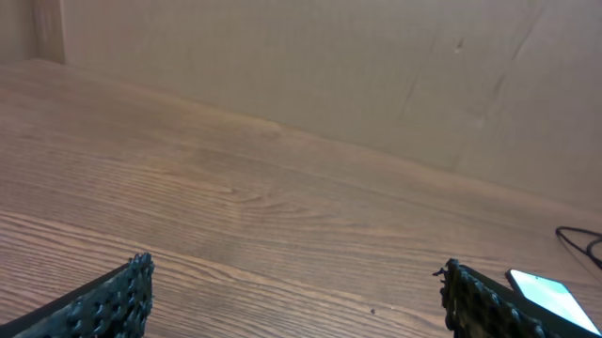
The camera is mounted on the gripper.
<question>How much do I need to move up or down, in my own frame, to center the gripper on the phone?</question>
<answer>down: 21.7 centimetres</answer>
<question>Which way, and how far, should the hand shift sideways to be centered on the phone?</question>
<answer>right: 28.8 centimetres</answer>
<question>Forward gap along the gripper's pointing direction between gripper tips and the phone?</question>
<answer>19.1 centimetres</answer>
